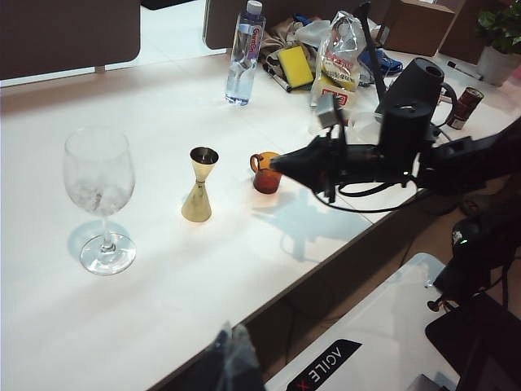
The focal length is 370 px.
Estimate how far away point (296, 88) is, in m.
1.062
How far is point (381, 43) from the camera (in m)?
1.476
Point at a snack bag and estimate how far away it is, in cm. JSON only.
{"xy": [337, 76], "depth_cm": 98.2}
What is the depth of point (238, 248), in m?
0.608
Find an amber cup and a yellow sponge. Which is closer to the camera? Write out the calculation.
Amber cup: at (266, 181), depth ≈ 69.3 cm
Yellow sponge: at (294, 63), depth ≈ 103.4 cm
Compare the depths: 69.3 < 103.4
Answer: amber cup
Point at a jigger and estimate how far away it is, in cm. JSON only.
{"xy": [196, 209], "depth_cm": 61.8}
